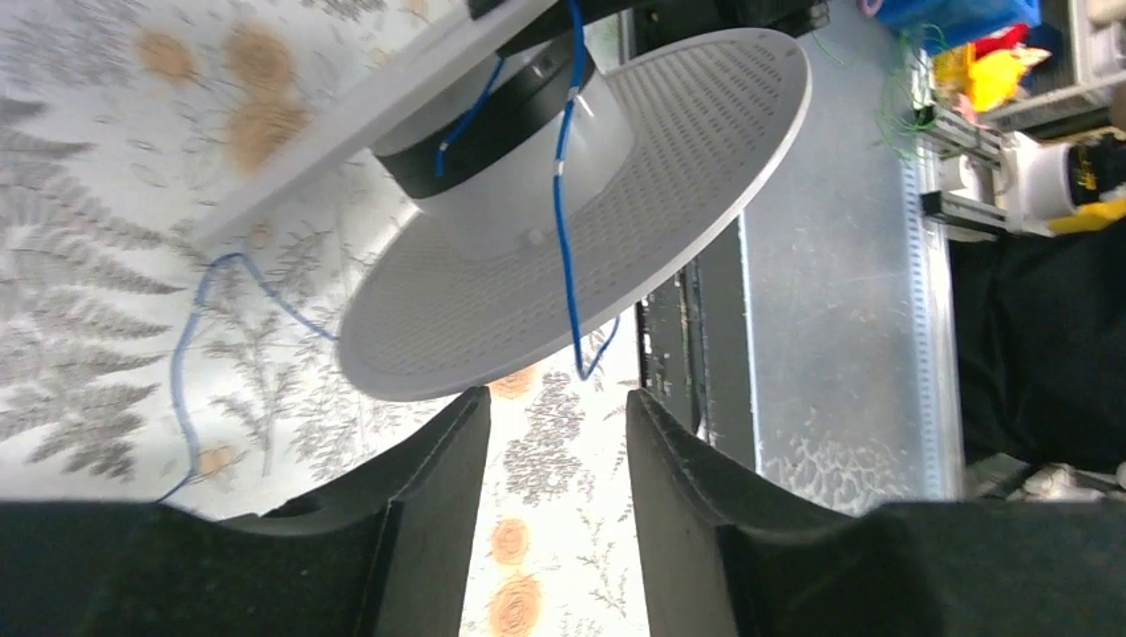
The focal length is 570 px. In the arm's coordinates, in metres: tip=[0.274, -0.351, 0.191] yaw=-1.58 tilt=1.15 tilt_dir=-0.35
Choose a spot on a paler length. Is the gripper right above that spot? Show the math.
Paler length: at (177, 368)
Spot straight below the gripper: (352, 406)
Offset right in the picture ~ -0.077 m
Offset up in the picture ~ 0.015 m
Picture right, in the arm's axes = (cos(yaw), sin(yaw)) = (cos(-1.58), sin(-1.58)) = (-0.009, -1.000)
Picture up, in the arm's axes = (-sin(yaw), cos(yaw)) = (1.000, -0.009)
Move = offset right * picture right + offset up * picture up = -0.077 * (-0.009, -1.000) + 0.015 * (1.000, -0.009) = (0.016, 0.077) m
New position = tip + move = (0.274, -0.351) + (0.016, 0.077) = (0.290, -0.274) m
Distance to move = sqrt(0.016**2 + 0.077**2) = 0.079 m
Lined up (within 0.02 m)? 0.079 >= 0.02, so no
